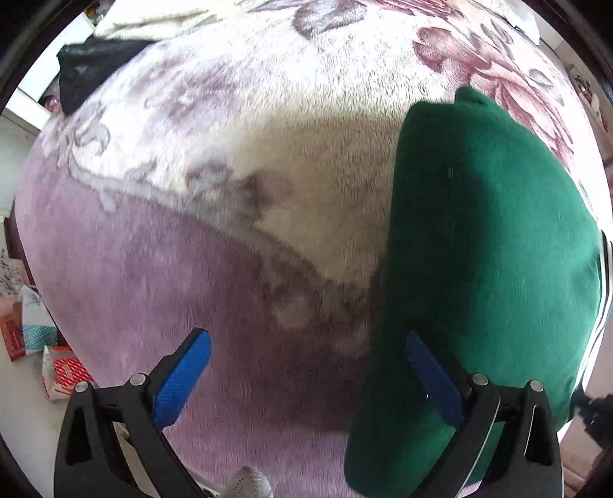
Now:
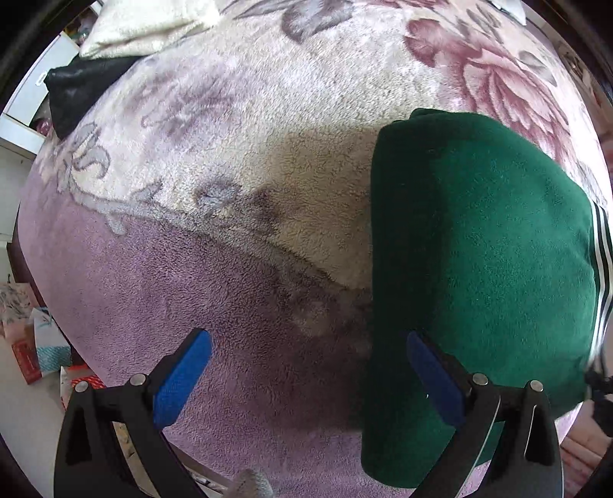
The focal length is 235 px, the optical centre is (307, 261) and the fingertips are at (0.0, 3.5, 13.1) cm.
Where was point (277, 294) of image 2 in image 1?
[258, 282]
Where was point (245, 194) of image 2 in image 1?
[236, 178]
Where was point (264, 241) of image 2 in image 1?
[249, 227]
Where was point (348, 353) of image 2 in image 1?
[329, 350]
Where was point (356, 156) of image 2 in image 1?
[352, 148]
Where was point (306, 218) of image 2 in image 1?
[295, 206]
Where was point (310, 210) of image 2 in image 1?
[300, 199]
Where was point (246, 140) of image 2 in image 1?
[244, 126]
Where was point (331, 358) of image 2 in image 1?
[311, 354]
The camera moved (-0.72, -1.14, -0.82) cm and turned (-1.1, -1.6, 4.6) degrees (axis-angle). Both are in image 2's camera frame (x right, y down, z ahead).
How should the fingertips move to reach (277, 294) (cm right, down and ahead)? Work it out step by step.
Same point in image 1: (258, 282)
Lens distortion: small
With the camera's turn undone = (258, 282) rotated by (1.1, 1.6, -4.6) degrees = (267, 281)
Shift in y = 281 - 294 = -13 px
Pixels from centre = 281 - 261 = 20 px
Depth = (focal length × move down - pixels from centre × move ahead) / shift = (235 × (-1.14) - 20 × (-0.82)) / (-13) = (-267.9 - (-16.4)) / (-13) = -251.5 / (-13) = 19.3 cm
Right of the camera = (x - centre x) × depth / focal length = (277 - 307) × 19.3 / 235 = -2.5 cm
Down from the camera = (y - centre y) × depth / focal length = (294 - 261) × 19.3 / 235 = 2.7 cm
Offset = (right, down, depth) - fingertips = (-2.5, 2.7, 19.3) - (0.0, 3.5, 13.1) = (-2.5, -0.8, 6.2) cm
Would closing now pinch that exact spot? no
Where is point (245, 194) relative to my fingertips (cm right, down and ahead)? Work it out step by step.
Same point in image 1: (236, 178)
Lens distortion: too large to triangulate
Estimated depth ≈ 20.1 cm
Right of the camera ≈ -5.6 cm
Down from the camera ≈ -6.1 cm
Offset = (right, down, depth) - fingertips = (-5.6, -6.1, 20.1) - (0.0, 3.5, 13.1) = (-5.6, -9.6, 7.0) cm
Would closing now pinch that exact spot? no
